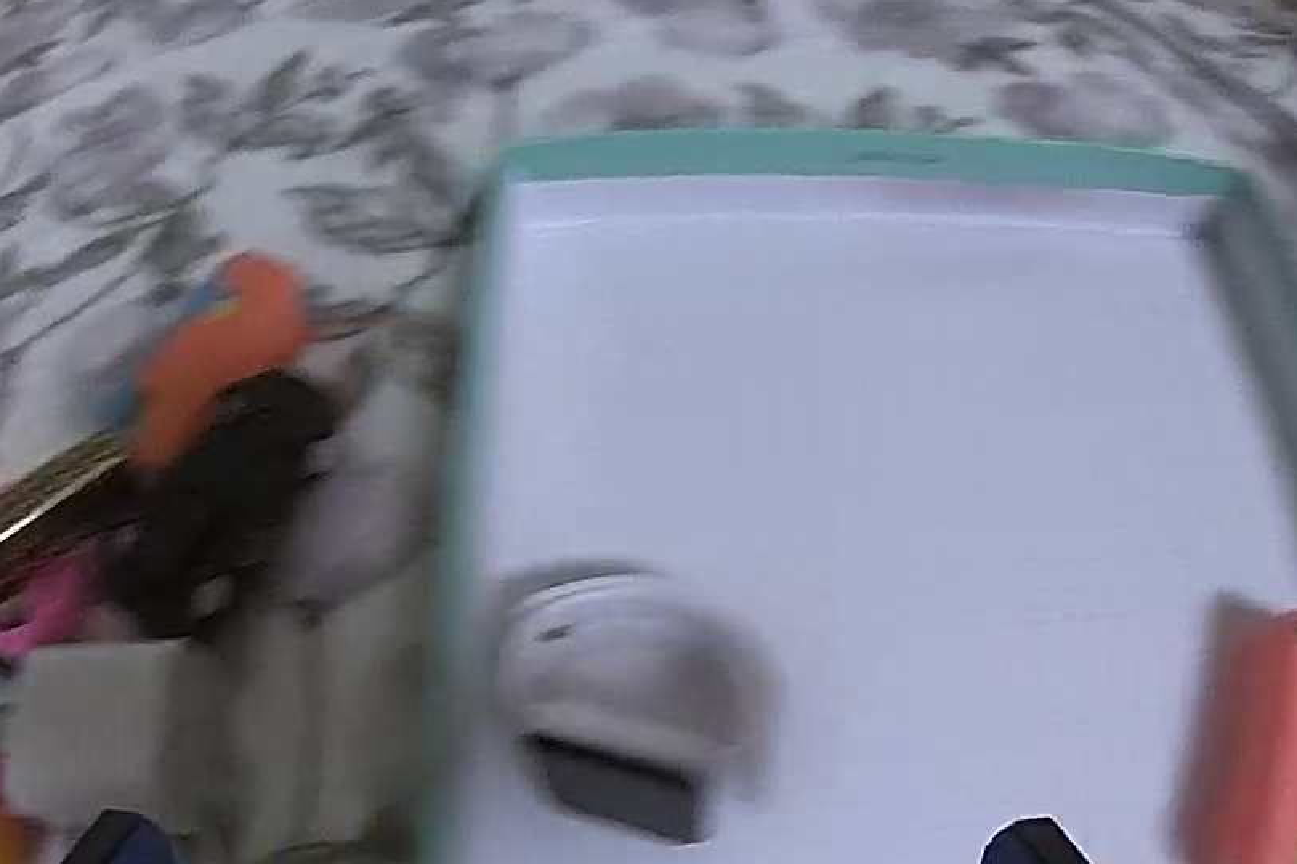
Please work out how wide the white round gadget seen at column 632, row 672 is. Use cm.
5.7 cm
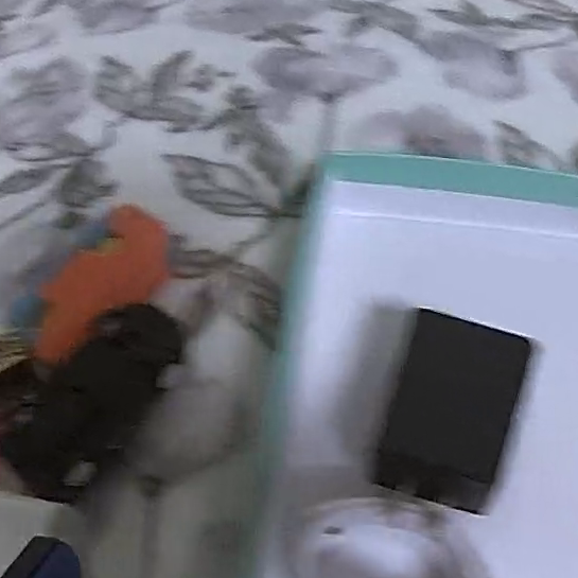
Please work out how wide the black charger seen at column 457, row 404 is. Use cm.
3.7 cm
